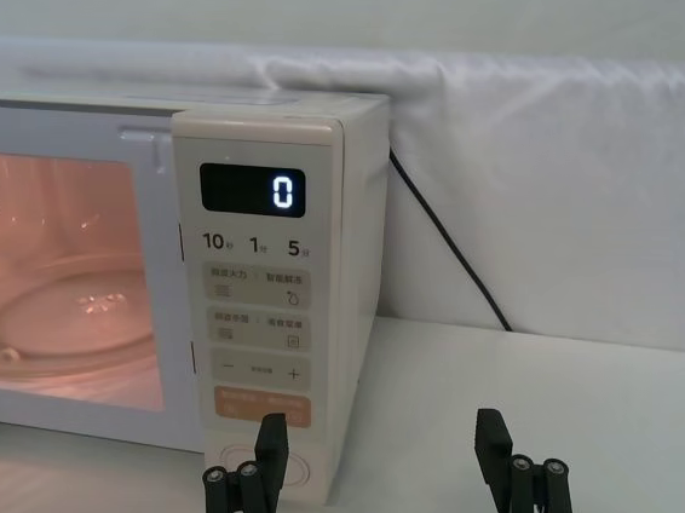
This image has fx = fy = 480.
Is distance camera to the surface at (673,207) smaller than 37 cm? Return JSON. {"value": false}
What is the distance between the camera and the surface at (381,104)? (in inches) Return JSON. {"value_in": 16.4}
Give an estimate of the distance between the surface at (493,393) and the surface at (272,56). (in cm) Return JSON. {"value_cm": 39.8}
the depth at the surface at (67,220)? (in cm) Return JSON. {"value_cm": 57.6}
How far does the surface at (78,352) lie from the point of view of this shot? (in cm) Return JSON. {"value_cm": 39.0}
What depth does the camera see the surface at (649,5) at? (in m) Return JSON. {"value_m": 0.505}
